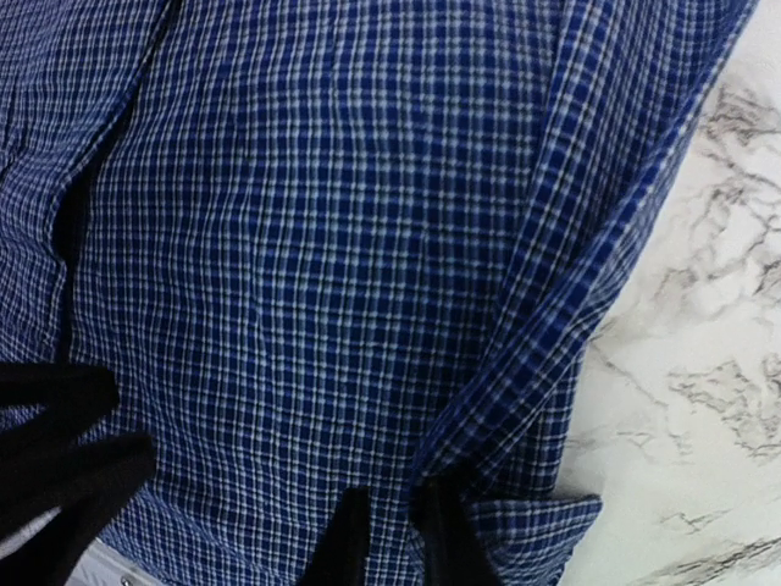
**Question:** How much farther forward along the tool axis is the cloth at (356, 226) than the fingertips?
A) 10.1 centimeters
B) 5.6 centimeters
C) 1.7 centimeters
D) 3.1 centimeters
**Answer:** B)

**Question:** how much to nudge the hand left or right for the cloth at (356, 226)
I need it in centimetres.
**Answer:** 0.8 centimeters left

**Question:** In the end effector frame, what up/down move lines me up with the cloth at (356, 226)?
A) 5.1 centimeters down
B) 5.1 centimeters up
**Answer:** B)

